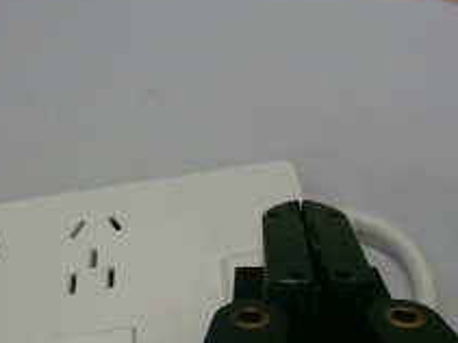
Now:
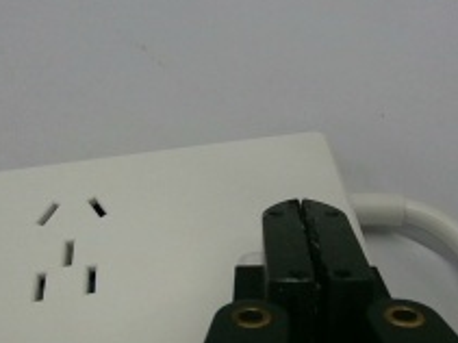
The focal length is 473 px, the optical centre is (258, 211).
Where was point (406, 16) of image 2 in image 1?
[373, 58]
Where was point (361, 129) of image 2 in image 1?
[329, 156]
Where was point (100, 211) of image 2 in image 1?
[117, 226]
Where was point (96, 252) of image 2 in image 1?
[115, 258]
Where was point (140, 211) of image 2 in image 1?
[147, 226]
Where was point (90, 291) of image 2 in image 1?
[110, 286]
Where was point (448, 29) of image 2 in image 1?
[408, 68]
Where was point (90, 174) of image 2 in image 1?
[108, 198]
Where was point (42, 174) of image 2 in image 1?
[72, 199]
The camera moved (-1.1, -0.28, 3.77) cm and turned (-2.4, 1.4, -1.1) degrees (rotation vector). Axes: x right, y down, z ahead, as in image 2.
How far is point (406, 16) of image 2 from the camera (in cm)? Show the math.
In image 1: (373, 58)
Lens distortion: small
Corrected for the turn = (373, 58) rotated by (2.4, -1.4, 1.1) degrees = (366, 39)
Disparity in x = 366 − 406 = -40 px
Pixels from centre = 366 − 258 = 108 px
Depth = (focal length × move right − pixels from centre × move ahead) / disparity = (473 × (-1.1) − 108 × 3.77) / (-40) = (-520.3 − 407.16) / (-40) = -927.46 / (-40) = 23.2 cm
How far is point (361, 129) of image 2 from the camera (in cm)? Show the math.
In image 1: (329, 156)
Lens distortion: small
Corrected for the turn = (329, 156) rotated by (2.4, -1.4, 1.1) degrees = (319, 137)
Disparity in x = 319 − 361 = -42 px
Pixels from centre = 319 − 258 = 61 px
Depth = (focal length × move right − pixels from centre × move ahead) / disparity = (473 × (-1.1) − 61 × 3.77) / (-42) = (-520.3 − 229.97) / (-42) = -750.27 / (-42) = 17.9 cm
